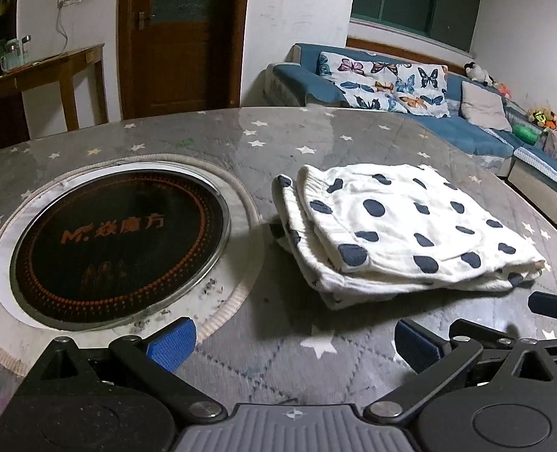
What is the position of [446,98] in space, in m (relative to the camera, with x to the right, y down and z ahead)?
(1.435, -1.138, 2.252)

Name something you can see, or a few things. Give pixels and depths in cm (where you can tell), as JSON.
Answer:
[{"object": "round black induction cooktop", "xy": [118, 244], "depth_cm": 25.8}, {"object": "grey star-patterned table", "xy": [293, 136], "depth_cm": 47.5}, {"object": "blue sofa", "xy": [462, 135], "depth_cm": 182.7}, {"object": "door", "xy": [181, 32], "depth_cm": 186.9}, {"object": "wooden side table", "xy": [35, 82]}]

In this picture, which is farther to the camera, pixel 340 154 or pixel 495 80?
pixel 495 80

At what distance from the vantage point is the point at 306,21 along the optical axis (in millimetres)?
1865

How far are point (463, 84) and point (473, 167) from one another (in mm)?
2459

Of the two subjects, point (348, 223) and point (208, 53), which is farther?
point (208, 53)

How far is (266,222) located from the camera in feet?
0.960

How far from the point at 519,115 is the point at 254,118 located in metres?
3.058

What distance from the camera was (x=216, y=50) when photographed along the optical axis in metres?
2.020

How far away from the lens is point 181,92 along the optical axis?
213.7 centimetres

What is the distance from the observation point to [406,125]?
611 millimetres

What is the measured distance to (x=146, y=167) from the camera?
14.68 inches

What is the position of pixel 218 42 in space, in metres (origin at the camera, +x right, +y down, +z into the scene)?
(-0.455, -1.364, 1.982)

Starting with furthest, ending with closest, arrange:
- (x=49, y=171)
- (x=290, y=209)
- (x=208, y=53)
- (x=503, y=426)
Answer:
1. (x=208, y=53)
2. (x=49, y=171)
3. (x=290, y=209)
4. (x=503, y=426)

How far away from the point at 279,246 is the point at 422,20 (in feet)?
11.775

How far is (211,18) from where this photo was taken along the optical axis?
6.117 ft

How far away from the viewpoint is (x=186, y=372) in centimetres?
17.1

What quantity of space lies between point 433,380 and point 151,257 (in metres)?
0.236
